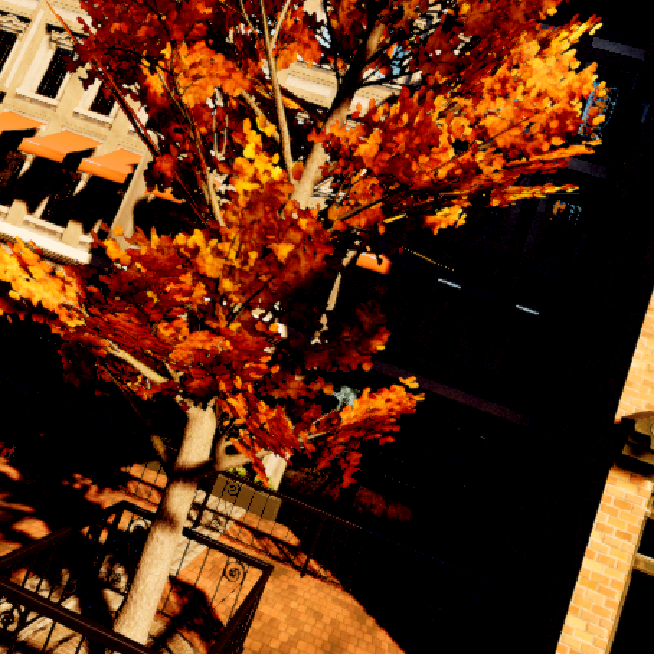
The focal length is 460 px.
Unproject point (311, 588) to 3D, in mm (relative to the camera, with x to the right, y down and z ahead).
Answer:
(-201, 4130, 7584)

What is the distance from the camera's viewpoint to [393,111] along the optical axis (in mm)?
3479

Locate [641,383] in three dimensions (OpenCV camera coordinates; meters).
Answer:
(3.87, 0.69, 5.39)

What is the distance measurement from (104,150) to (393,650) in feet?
39.5

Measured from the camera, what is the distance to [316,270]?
3.72 meters

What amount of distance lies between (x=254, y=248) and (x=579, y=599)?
5359mm

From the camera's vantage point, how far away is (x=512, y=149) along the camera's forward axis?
3749mm

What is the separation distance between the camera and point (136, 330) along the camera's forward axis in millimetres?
2880

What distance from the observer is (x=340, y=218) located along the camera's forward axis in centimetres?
384

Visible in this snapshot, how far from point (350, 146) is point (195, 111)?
4.60 feet

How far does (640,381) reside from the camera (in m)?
5.39

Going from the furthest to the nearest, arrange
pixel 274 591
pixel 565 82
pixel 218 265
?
pixel 274 591 > pixel 565 82 > pixel 218 265

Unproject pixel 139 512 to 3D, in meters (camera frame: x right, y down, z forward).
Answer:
(-2.24, 2.22, 5.90)

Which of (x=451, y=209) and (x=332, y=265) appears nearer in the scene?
(x=332, y=265)

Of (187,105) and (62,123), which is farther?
(62,123)

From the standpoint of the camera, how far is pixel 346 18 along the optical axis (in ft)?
14.0

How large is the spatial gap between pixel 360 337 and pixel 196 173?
222cm

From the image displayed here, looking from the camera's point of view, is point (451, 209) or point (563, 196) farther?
point (563, 196)

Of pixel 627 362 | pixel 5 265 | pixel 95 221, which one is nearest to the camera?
pixel 5 265

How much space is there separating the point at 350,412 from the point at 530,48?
4.38 m

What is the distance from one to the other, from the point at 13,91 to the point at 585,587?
52.3ft

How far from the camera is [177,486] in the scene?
4666 millimetres

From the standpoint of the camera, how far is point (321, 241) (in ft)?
11.8
